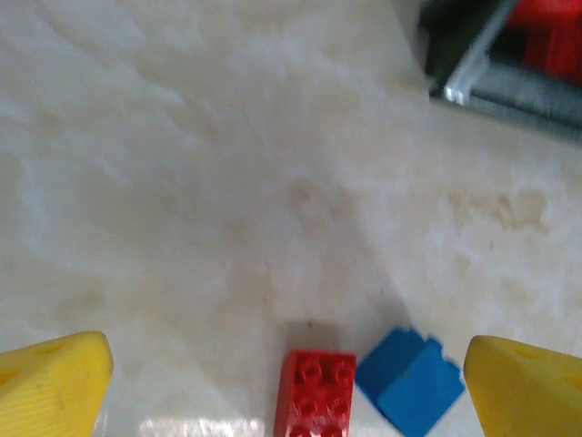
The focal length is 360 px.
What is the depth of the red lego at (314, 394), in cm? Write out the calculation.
Actual size ≈ 3.4 cm
Edge pixels: (279, 391), (351, 399)
Apparent size = sqrt((351 - 279)^2 + (399 - 391)^2) = 72 px
Depth = focal length * actual size / apparent size = 360 * 3.4 / 72 = 17.0 cm
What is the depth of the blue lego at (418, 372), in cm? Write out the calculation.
Actual size ≈ 4.1 cm
Edge pixels: (380, 411), (441, 350)
Apparent size = sqrt((441 - 380)^2 + (411 - 350)^2) = 86 px
Depth = focal length * actual size / apparent size = 360 * 4.1 / 86 = 17.2 cm
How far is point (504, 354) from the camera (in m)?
0.079
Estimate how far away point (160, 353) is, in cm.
16.8
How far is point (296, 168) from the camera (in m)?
0.189
